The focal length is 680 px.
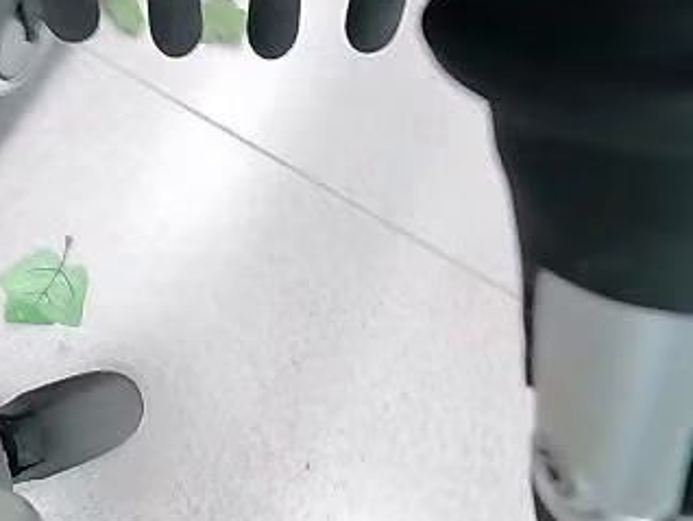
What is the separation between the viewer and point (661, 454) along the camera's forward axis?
8.6 centimetres

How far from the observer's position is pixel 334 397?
0.64m

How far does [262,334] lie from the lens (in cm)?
62.9

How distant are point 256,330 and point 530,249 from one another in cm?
56.2

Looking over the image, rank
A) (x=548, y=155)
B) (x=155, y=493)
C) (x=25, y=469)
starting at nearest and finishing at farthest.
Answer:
(x=548, y=155), (x=25, y=469), (x=155, y=493)

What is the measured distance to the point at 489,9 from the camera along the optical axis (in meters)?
0.07

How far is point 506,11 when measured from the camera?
6.4 centimetres

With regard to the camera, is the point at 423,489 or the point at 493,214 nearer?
the point at 423,489

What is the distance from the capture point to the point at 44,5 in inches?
5.84

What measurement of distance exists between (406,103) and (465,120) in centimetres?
6.8

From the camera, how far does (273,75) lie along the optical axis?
697 mm

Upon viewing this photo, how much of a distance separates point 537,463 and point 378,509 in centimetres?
56.1

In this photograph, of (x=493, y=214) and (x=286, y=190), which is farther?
(x=493, y=214)

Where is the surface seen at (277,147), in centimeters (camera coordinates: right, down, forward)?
(-6.9, -11.4, 67.9)

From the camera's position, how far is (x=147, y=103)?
2.133 ft

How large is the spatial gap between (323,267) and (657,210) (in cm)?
59.9

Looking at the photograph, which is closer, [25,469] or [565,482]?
[565,482]

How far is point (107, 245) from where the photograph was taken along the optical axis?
0.61 metres

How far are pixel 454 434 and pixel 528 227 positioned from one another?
2.020 ft

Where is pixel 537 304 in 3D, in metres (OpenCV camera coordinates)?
(0.022, 0.005, 0.084)

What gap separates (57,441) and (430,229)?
1.333ft

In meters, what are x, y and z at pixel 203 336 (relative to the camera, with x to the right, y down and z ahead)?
(-0.131, 0.070, 0.613)

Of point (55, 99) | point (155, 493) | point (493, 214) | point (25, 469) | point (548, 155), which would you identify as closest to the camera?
point (548, 155)
